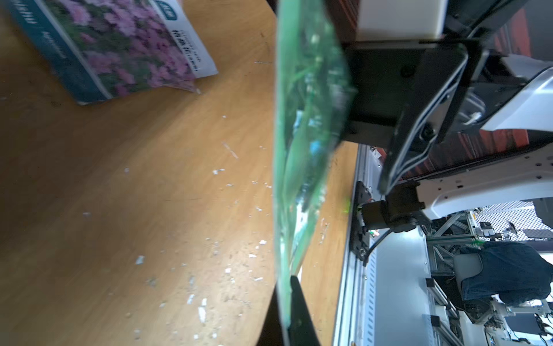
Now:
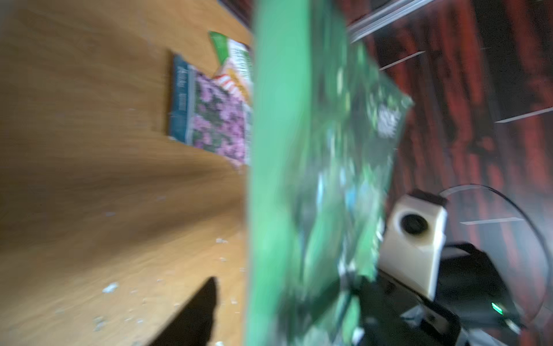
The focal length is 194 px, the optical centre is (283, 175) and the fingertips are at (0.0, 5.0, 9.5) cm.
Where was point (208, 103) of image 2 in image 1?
[91, 23]
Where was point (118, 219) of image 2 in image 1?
[99, 212]
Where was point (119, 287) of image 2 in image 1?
[146, 256]
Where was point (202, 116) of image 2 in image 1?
[98, 49]
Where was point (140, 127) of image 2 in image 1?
[37, 111]
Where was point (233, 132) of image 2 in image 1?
[154, 45]
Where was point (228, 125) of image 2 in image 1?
[142, 40]
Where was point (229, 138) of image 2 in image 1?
[156, 58]
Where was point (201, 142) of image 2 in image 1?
[124, 86]
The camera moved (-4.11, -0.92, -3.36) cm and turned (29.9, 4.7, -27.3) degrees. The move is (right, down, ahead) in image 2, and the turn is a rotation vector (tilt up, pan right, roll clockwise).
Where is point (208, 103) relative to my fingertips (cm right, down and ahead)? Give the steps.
Match in image 1: (91, 23)
Lens distortion: small, but non-square pixels can throw off triangulation
Depth ~ 28.2 cm
Right of the camera ~ -10.9 cm
Down from the camera ~ -9.9 cm
Offset = (right, down, depth) - fingertips = (-10.9, -9.9, 28.2) - (0.0, 5.0, 9.5) = (-10.9, -14.9, 18.7) cm
Would closing now pinch that exact spot? no
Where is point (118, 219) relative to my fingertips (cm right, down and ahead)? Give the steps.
Match in image 1: (99, 212)
Lens distortion: small
Corrected for the turn = (99, 212) rotated by (-29.9, -4.7, 27.3) degrees = (17, 216)
Parallax in x = 17 - 118 = -101 px
Pixels from centre = 17 - 283 = -266 px
Depth = (focal length * move right - pixels from centre * move ahead) / parallax = (194 * (-4.11) - (-266) * (-3.36)) / (-101) = (-797.34 - 893.76) / (-101) = -1691.1 / (-101) = 16.7 cm
Right of the camera ~ -14.2 cm
Down from the camera ~ 3.5 cm
Offset = (right, down, depth) - fingertips = (-14.2, 3.5, 16.7) - (0.0, 5.0, 9.5) = (-14.2, -1.5, 7.2) cm
Would closing now pinch that exact spot? no
